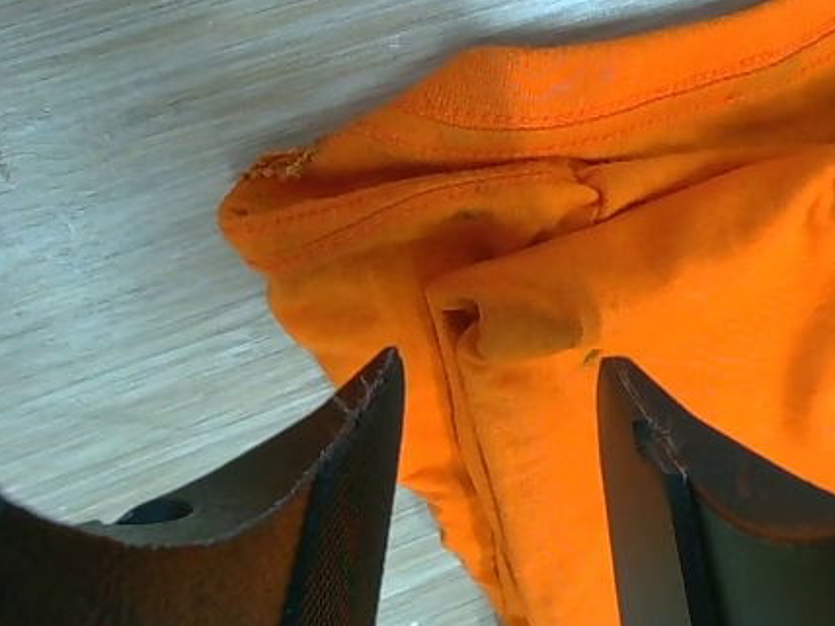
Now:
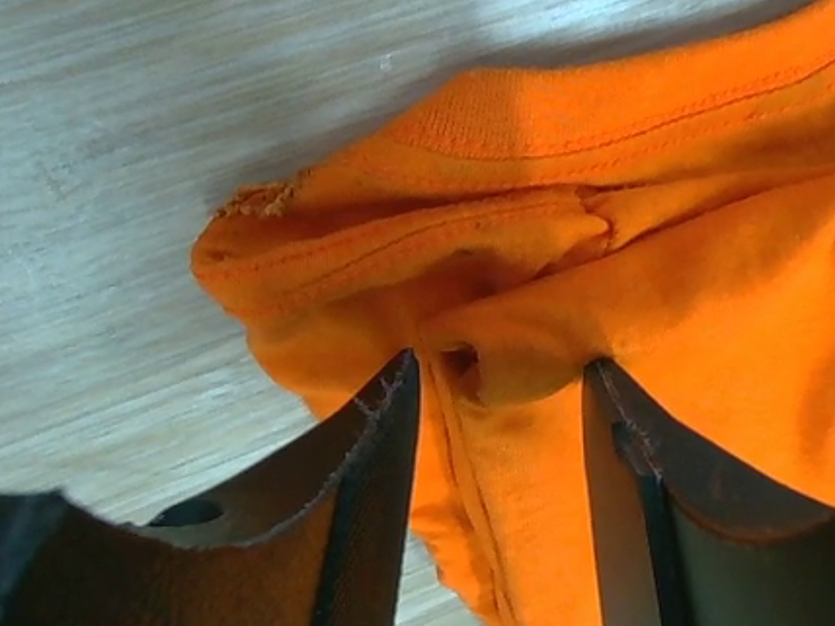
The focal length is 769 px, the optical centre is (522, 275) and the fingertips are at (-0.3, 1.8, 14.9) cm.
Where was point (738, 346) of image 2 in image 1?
[720, 309]
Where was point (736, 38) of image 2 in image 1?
[714, 22]
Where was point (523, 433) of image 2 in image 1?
[521, 388]
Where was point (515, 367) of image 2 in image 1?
[513, 324]
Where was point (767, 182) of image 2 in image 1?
[747, 158]
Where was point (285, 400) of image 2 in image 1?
[300, 361]
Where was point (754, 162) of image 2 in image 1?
[734, 141]
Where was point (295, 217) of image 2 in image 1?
[312, 180]
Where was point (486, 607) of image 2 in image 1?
[488, 574]
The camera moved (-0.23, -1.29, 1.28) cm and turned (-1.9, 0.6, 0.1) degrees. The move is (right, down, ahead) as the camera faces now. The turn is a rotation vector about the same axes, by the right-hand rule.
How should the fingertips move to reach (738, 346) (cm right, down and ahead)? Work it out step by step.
Same point in image 1: (720, 309)
Lens distortion: small
Corrected for the turn = (720, 309) rotated by (1.9, -0.6, -0.1) degrees = (711, 283)
Disparity in y = 283 − 346 = -63 px
Pixels from centre = 283 − 275 = 8 px
Depth = (focal length × move down − pixels from centre × move ahead) / disparity = (769 × (-1.29) − 8 × 1.28) / (-63) = (-992.01 − 10.24) / (-63) = -1002.25 / (-63) = 15.9 cm
Right of the camera = (x − centre x) × depth / focal length = (738 − 522) × 15.9 / 769 = 4.5 cm
Down from the camera = (y − centre y) × depth / focal length = (346 − 275) × 15.9 / 769 = 1.5 cm
Offset = (right, down, depth) − fingertips = (4.5, 1.5, 15.9) − (-0.3, 1.8, 14.9) = (4.8, -0.3, 1.0) cm
Between the fingers? maybe
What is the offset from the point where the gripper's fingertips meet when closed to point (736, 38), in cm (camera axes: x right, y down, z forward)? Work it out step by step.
Same point in image 1: (714, 22)
Lens distortion: small
Corrected for the turn = (714, 22) rotated by (1.9, -0.6, -0.1) degrees = (707, -6)
Disparity in y = -6 − 38 = -44 px
Pixels from centre = -6 − 275 = -281 px
Depth = (focal length × move down − pixels from centre × move ahead) / disparity = (769 × (-1.29) − (-281) × 1.28) / (-44) = (-992.01 − (-359.68)) / (-44) = -632.33 / (-44) = 14.4 cm
Right of the camera = (x − centre x) × depth / focal length = (736 − 522) × 14.4 / 769 = 4.0 cm
Down from the camera = (y − centre y) × depth / focal length = (38 − 275) × 14.4 / 769 = -4.4 cm
Offset = (right, down, depth) − fingertips = (4.0, -4.4, 14.4) − (-0.3, 1.8, 14.9) = (4.3, -6.2, -0.5) cm
Between the fingers? no
